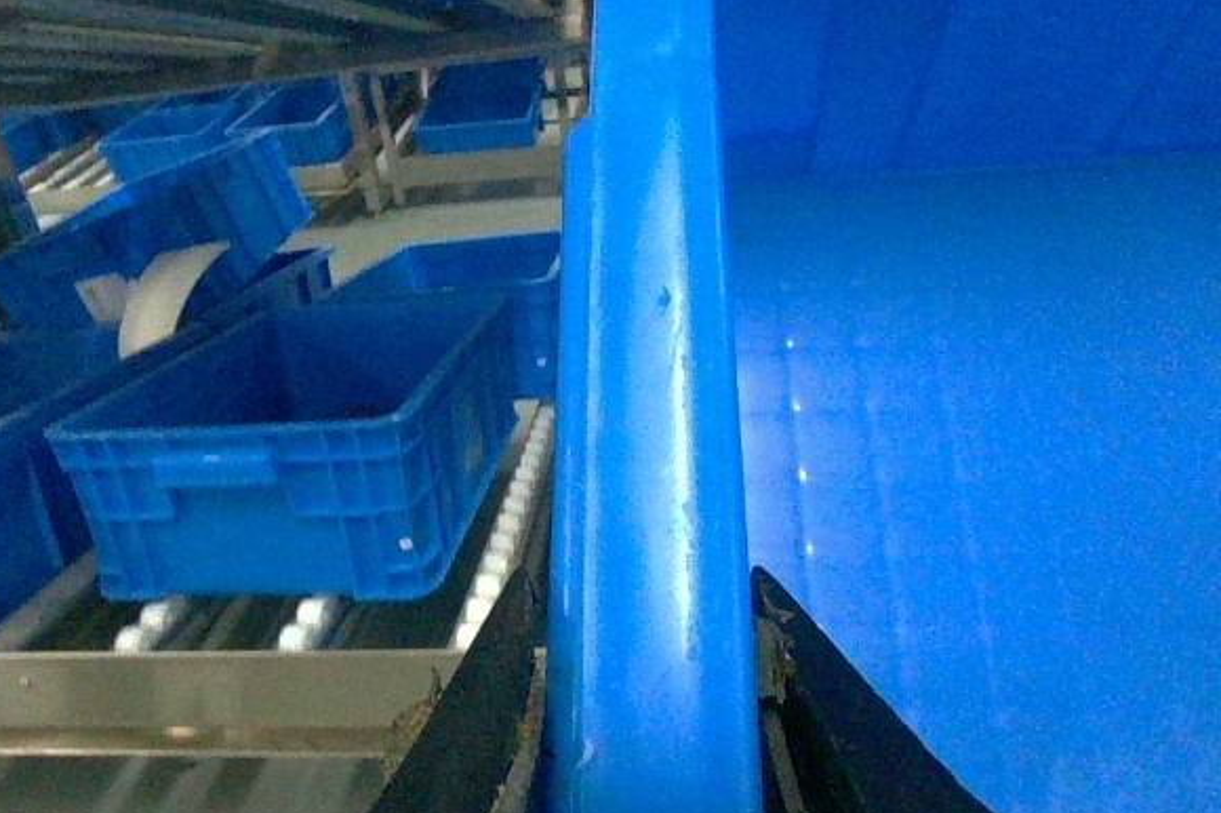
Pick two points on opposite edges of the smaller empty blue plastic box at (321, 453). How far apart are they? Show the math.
Actual size: about 46.2 cm
Edge pixels: (66, 474), (509, 439)
Apparent size = sqrt((509 - 66)^2 + (474 - 439)^2) = 444 px
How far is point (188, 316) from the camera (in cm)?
107.2
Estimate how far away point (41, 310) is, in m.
1.11
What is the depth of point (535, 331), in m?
1.12
